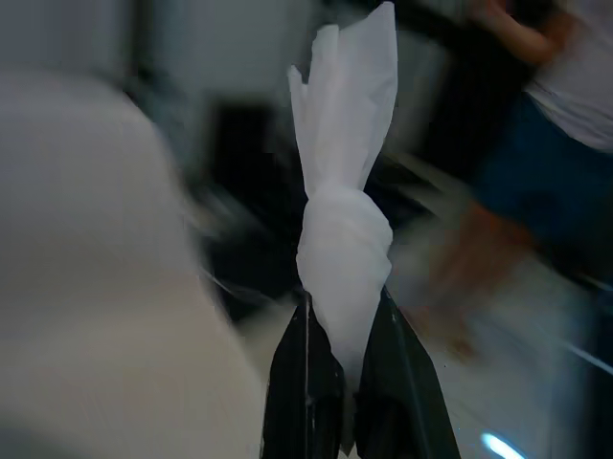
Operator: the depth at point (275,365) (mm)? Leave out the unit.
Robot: 72
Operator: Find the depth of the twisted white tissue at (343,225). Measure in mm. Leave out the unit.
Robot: 82
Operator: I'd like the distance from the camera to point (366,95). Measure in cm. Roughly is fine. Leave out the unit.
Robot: 11
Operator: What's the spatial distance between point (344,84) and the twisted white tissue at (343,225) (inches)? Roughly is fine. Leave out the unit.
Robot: 2
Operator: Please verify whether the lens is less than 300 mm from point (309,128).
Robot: Yep.
